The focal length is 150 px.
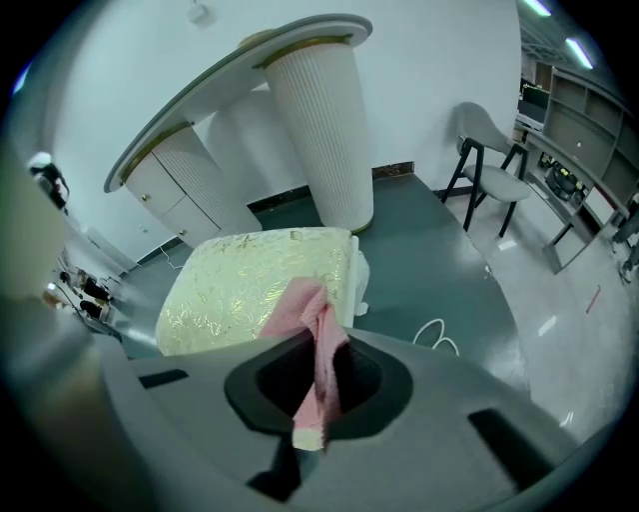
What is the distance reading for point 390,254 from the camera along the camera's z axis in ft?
1.99

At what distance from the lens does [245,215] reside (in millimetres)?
782

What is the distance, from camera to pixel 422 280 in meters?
0.50

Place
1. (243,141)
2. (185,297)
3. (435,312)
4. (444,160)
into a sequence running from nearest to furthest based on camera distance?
(185,297) < (435,312) < (243,141) < (444,160)

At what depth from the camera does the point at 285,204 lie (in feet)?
3.60

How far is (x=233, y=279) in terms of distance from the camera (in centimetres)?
18.8

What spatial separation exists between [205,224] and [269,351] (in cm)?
74.4

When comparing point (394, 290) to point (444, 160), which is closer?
point (394, 290)

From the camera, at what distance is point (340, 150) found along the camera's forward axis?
42.9 centimetres

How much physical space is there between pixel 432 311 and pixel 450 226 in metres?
0.45

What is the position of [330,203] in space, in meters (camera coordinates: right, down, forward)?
(0.044, -0.204, 0.614)

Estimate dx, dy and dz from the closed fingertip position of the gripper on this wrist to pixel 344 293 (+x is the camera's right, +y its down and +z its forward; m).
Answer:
(0.034, -0.008, 0.054)

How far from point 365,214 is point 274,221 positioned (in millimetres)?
632

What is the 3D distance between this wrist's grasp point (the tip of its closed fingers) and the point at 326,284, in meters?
0.06

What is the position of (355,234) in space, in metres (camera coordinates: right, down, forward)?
(0.174, -0.086, 0.725)

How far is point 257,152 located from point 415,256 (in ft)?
3.41

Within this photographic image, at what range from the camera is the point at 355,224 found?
0.69 m

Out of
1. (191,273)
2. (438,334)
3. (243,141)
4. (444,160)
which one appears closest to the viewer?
(191,273)

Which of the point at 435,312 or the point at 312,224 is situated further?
the point at 312,224

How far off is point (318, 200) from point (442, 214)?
65.2cm

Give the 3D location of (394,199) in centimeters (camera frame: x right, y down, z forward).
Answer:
(43.4, -30.7, 80.1)

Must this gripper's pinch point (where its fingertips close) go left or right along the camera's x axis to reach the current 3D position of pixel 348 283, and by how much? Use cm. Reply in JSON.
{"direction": "right", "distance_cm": 4.0}

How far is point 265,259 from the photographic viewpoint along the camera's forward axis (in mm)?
191

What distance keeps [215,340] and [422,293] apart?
599 millimetres

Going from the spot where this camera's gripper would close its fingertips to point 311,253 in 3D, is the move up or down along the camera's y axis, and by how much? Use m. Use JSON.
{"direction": "up", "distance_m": 0.051}

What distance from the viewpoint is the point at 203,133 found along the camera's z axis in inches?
24.73
